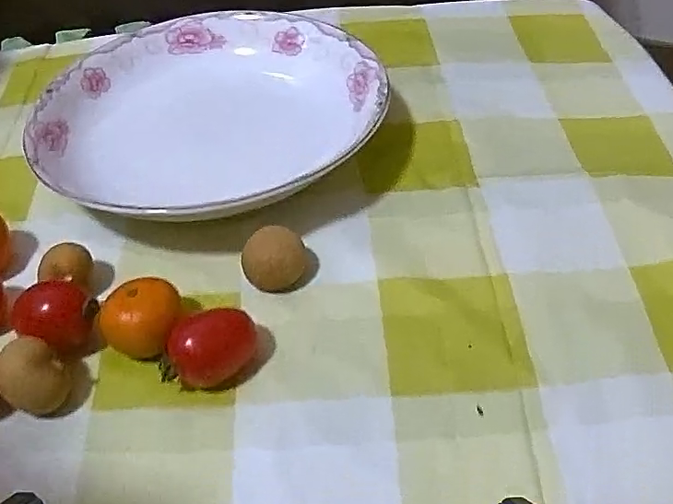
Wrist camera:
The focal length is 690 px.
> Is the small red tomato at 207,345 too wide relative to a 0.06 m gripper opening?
No
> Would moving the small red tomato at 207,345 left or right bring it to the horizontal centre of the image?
right
